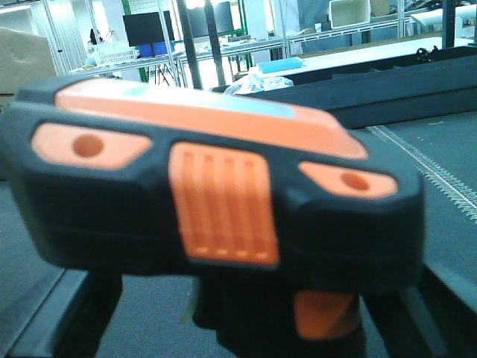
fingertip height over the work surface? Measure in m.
0.129
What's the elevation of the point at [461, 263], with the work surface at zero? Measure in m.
0.000
